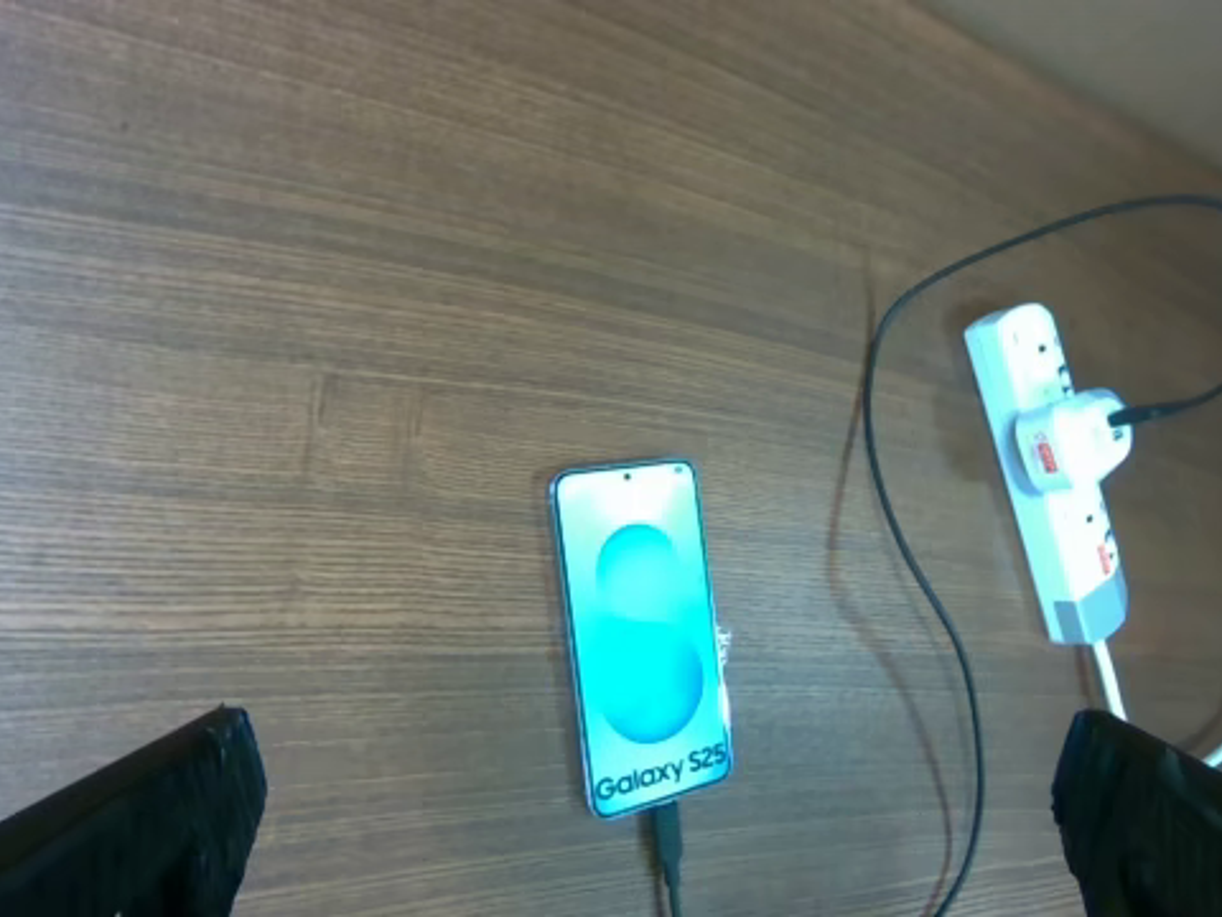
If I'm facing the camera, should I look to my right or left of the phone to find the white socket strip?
left

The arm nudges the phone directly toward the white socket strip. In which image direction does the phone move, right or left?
right

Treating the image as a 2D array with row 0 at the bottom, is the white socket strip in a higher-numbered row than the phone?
yes

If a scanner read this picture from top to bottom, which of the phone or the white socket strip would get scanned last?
the phone

